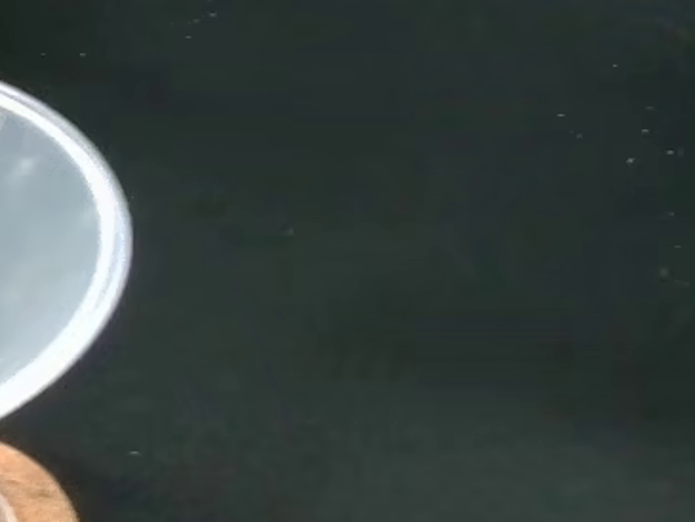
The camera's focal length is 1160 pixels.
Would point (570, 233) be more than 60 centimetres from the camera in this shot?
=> nope
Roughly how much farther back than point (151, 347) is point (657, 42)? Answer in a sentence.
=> Along the optical axis, point (657, 42) lies beyond point (151, 347) by 14.8 centimetres.
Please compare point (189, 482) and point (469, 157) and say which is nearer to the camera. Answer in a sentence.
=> Measured from the camera, the closer of point (189, 482) and point (469, 157) is point (189, 482).
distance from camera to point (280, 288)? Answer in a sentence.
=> Seen from the camera, point (280, 288) lies at a depth of 38.7 centimetres.
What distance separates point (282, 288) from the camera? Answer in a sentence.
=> Point (282, 288) sits 38.7 centimetres from the camera.
